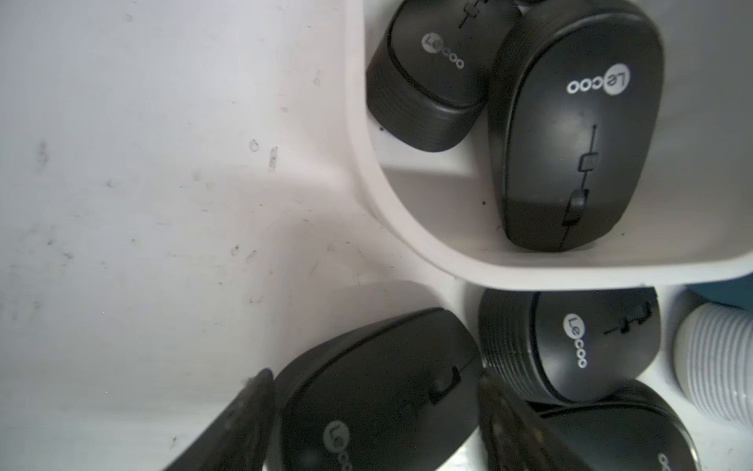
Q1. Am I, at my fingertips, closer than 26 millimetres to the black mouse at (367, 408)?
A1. Yes

